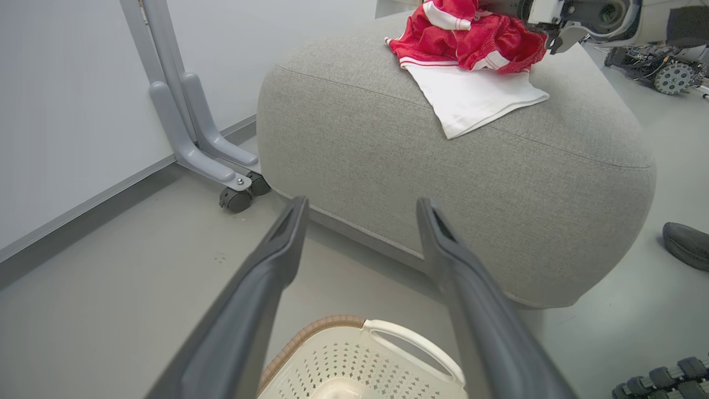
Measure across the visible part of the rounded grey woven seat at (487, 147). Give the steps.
Actual span: about 49.1 cm
Endpoints: (285, 60), (645, 216)
Apparent span = sqrt((645 - 285)^2 + (216 - 60)^2) = 392 px
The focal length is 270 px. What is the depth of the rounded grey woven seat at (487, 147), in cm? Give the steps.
Depth = focal length * actual span / apparent span = 270 * 49.1 / 392 = 33.8 cm
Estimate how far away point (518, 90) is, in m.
0.32
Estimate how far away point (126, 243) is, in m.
0.51
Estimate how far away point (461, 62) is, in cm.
34.1
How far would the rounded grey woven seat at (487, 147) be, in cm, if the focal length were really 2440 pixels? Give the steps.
Depth = focal length * actual span / apparent span = 2440 * 49.1 / 392 = 305.6 cm
